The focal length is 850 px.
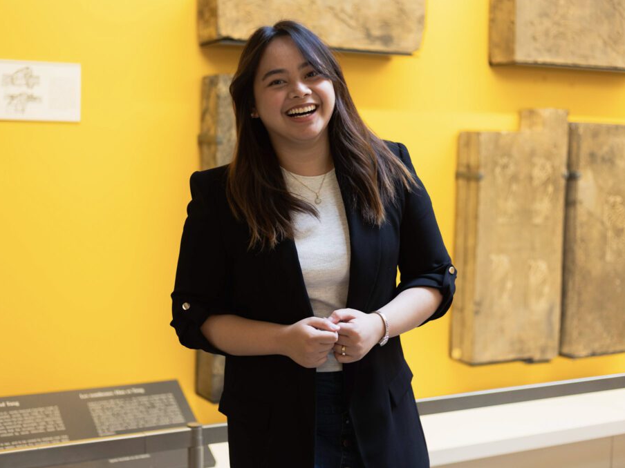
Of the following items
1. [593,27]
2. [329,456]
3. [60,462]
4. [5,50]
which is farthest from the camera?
[593,27]

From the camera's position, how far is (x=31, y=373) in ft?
10.8

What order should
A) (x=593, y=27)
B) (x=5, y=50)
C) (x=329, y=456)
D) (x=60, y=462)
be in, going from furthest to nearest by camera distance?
1. (x=593, y=27)
2. (x=5, y=50)
3. (x=60, y=462)
4. (x=329, y=456)

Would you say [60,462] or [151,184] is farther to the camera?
[151,184]

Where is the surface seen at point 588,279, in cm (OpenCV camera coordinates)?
(140, 23, 434)

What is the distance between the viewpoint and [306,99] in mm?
1846

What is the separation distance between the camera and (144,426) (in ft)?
10.4

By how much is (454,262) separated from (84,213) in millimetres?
1781

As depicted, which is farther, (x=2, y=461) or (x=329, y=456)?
(x=2, y=461)

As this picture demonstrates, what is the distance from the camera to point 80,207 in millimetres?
3321

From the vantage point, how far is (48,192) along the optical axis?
10.7 feet

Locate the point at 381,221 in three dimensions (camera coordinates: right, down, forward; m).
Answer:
(0.15, -0.03, 1.89)

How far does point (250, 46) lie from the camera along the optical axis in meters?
1.90

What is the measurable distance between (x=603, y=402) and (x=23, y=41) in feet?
10.6

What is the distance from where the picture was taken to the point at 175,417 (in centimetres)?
326

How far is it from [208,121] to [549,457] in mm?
2327

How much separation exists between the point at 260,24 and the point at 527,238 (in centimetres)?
170

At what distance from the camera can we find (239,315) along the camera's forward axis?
6.24 ft

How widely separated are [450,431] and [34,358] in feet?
6.02

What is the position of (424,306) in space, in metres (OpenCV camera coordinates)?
(0.25, 0.17, 1.95)

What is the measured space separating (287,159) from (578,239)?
2735 mm

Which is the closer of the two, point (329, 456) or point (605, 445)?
point (329, 456)

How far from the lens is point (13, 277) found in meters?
3.23
